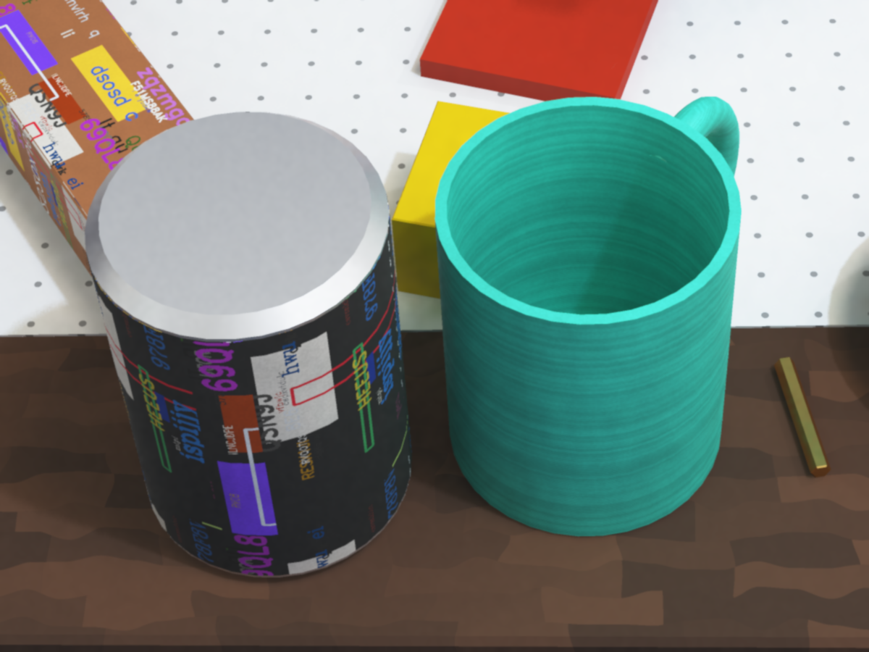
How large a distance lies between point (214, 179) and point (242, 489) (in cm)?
8.0

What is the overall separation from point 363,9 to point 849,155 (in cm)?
16.9

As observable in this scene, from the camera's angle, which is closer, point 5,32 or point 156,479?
point 156,479

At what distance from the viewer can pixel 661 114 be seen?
0.57 meters

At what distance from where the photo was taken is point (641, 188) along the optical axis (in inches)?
23.19

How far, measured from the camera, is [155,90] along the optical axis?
65.9 cm

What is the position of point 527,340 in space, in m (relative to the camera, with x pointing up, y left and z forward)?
(-0.003, -0.023, 0.534)

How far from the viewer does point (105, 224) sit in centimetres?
52.7

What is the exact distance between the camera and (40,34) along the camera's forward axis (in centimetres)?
67.7

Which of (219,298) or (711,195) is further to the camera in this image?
(711,195)

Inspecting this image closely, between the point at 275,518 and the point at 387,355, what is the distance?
5.3cm

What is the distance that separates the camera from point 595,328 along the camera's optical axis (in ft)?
1.72

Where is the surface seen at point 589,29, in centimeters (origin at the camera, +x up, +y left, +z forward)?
(9.6, -5.0, 70.8)

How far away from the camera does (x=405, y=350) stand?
639 millimetres

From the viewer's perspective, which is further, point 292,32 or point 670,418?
point 292,32

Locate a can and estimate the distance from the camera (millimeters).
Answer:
(256, 338), 509 millimeters

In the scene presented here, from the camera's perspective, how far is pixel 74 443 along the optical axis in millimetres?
623

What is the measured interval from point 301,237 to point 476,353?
0.197 feet

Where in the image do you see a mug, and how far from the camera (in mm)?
(589,247), 613 mm
